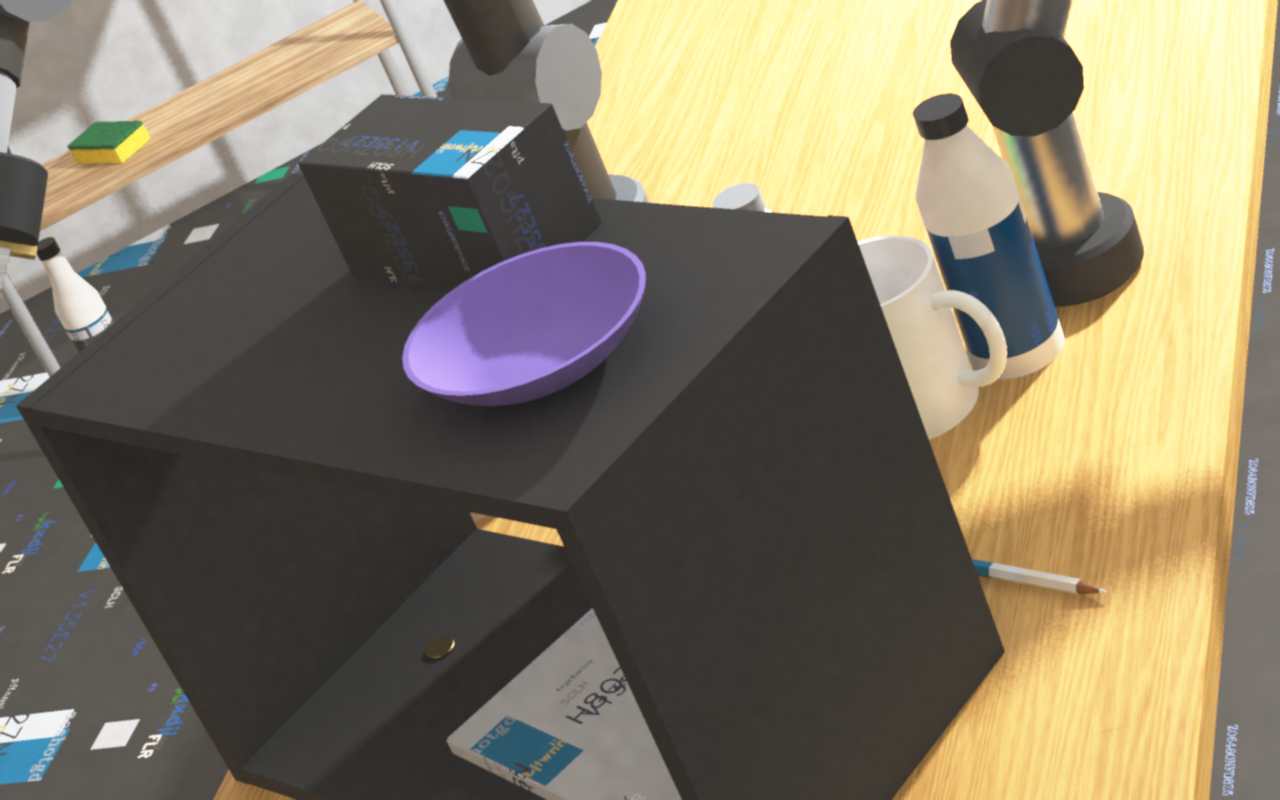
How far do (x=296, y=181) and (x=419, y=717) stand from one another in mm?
312

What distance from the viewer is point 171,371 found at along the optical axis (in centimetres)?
131.0

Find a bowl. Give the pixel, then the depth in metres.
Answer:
(527, 325), 1.209 metres

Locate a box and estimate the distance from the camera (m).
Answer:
[447, 187], 1.221 m

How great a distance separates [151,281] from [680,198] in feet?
6.326

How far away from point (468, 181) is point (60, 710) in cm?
176.6

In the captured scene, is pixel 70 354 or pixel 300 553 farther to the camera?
pixel 70 354

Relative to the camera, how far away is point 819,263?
1.182m

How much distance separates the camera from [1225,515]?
1382mm

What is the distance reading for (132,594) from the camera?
1402 mm

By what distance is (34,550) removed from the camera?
10.292 feet

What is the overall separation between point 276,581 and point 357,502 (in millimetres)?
73

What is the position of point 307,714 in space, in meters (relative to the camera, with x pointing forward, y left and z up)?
(1.487, 0.194, -0.183)

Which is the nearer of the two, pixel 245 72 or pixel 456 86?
pixel 456 86

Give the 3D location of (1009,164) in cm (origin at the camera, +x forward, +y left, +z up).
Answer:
(155.4, -22.5, 14.4)

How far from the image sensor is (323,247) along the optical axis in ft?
4.486

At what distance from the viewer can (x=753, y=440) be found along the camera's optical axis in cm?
116.0

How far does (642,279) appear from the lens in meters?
1.158

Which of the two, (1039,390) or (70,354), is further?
(70,354)
